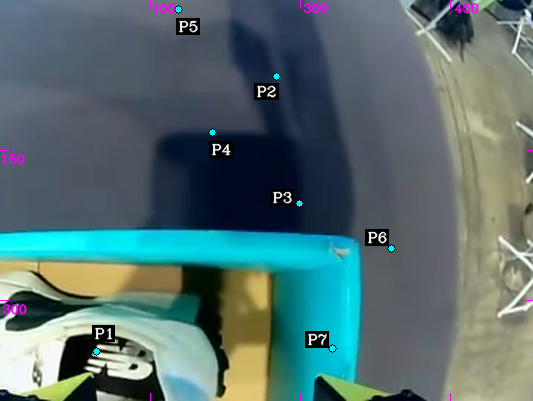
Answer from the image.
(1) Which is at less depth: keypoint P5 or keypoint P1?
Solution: keypoint P1
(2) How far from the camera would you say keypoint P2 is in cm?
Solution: 29.8
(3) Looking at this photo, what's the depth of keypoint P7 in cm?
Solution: 12.5
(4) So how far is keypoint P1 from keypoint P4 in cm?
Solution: 20.9
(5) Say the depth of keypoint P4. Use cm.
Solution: 27.1
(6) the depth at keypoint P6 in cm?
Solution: 28.8
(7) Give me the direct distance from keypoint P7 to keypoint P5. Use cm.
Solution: 36.2
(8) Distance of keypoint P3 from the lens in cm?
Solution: 27.5
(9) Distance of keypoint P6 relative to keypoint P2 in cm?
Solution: 20.6
